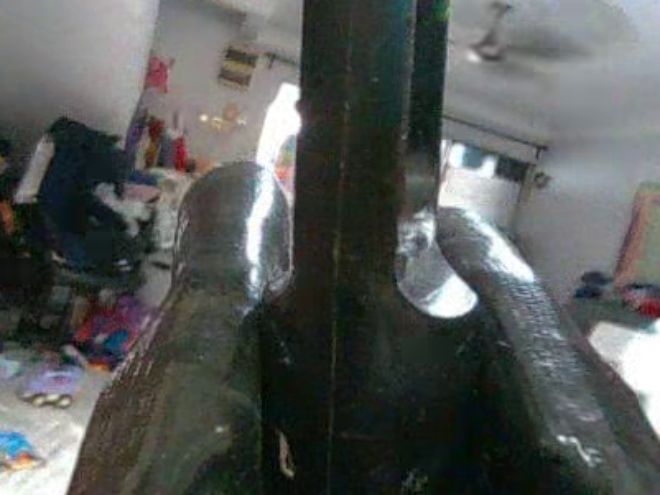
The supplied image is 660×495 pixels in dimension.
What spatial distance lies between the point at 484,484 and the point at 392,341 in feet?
0.051

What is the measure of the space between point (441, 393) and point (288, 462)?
1.7 cm

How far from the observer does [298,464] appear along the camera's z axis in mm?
67

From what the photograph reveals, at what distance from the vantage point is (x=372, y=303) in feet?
0.206

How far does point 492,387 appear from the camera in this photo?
0.063 metres

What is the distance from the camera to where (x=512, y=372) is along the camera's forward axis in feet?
0.204

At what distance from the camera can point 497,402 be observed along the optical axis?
0.062 m

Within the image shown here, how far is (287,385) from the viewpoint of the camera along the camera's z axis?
0.218ft

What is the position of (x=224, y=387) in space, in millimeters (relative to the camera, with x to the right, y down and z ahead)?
(-9, 12, 58)

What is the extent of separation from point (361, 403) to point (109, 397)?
2.3 cm

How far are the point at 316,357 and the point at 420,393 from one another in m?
0.010

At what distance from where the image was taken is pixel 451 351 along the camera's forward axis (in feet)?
0.212

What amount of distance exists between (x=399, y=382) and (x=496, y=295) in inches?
0.56

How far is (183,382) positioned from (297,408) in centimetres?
1.3

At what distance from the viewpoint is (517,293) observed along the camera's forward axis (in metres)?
0.070

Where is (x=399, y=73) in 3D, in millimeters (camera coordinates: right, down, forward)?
(6, -16, 61)

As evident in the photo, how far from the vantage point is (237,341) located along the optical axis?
6.3 centimetres

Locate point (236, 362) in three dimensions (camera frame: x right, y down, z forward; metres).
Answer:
(-0.009, 0.010, 0.061)
